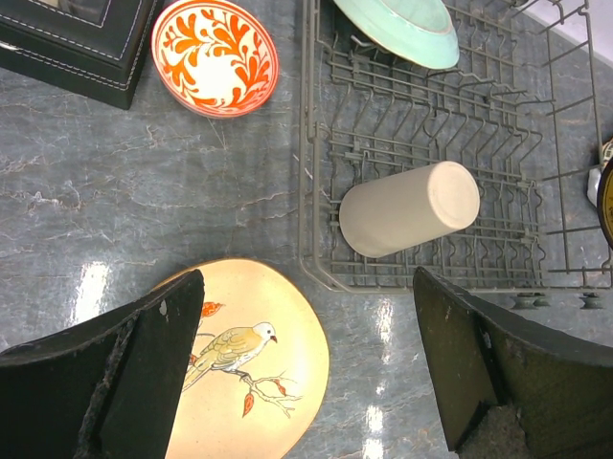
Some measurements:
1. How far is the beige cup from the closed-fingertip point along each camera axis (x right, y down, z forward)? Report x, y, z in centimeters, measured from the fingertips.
(7.9, -3.5, 19.4)
